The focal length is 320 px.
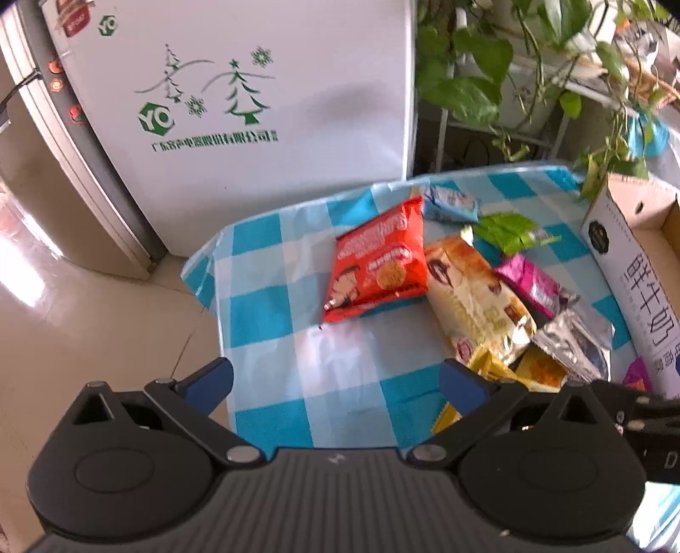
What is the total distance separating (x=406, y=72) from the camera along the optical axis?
0.252 metres

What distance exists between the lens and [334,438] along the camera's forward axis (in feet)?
0.669

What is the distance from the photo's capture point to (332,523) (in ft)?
0.135

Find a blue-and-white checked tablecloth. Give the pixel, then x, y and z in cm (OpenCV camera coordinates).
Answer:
(272,311), at (-5.6, 2.2, 27.3)

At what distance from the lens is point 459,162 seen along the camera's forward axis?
2.485 feet

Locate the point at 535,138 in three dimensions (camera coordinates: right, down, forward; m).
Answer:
(0.404, -0.299, 0.500)

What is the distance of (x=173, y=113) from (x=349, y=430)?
0.426 meters

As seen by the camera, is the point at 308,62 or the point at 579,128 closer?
the point at 308,62

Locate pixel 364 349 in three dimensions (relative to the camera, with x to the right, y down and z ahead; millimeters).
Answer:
(21, 48, 242)

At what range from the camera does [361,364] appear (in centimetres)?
23.4

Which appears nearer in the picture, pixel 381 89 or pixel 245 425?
pixel 245 425

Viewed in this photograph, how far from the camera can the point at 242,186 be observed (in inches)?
17.24

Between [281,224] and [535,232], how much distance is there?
0.880 ft

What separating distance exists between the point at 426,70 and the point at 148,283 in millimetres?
735

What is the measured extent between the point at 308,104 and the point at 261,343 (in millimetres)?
254

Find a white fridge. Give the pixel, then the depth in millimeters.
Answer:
[238,106], 322 millimeters

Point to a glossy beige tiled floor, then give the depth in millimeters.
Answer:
[85, 323], 647 millimeters

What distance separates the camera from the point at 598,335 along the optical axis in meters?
0.182

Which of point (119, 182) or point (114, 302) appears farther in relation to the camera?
point (114, 302)

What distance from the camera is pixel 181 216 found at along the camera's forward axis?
53.9cm
